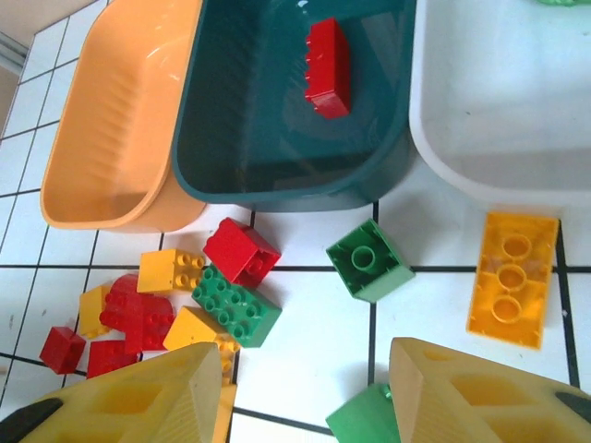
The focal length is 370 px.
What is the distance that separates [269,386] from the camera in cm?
24.7

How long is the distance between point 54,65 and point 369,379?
624 mm

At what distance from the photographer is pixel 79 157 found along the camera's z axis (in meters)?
0.358

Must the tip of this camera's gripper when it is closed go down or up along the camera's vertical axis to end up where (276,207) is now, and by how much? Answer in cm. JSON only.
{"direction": "up", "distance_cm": 4.6}

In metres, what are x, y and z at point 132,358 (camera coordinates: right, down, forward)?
(-0.134, 0.110, 0.299)

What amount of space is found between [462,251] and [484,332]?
0.051 m

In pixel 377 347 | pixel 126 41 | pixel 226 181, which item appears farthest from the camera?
pixel 126 41

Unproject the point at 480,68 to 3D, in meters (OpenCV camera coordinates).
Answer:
(0.119, -0.101, 0.232)

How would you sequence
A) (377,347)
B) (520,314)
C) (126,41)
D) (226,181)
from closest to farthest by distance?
(520,314), (377,347), (226,181), (126,41)

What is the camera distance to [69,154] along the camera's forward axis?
0.350m

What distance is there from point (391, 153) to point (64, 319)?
0.368 metres

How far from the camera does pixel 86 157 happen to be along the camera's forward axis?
36.3 centimetres

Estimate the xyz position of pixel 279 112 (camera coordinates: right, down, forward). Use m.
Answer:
(-0.013, -0.094, 0.302)

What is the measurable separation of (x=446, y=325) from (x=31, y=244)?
473 mm

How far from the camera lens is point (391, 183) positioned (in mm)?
222

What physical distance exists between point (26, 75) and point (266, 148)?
0.538 meters

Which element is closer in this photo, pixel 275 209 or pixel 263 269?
pixel 275 209

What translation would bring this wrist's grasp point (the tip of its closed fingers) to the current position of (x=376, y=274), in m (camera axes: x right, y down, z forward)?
(0.042, -0.008, 0.104)

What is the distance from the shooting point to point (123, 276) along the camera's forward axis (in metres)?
0.329

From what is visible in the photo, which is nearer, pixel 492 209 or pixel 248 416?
pixel 492 209

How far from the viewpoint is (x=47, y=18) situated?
1.914 ft

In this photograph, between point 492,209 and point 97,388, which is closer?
point 97,388

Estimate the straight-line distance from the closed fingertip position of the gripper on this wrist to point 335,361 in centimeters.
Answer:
14.8

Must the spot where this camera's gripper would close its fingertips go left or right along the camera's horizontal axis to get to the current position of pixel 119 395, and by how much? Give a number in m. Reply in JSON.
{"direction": "left", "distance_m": 0.036}

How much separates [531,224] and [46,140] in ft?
1.865

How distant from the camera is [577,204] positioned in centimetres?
13.8

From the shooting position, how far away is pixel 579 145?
7.72 inches
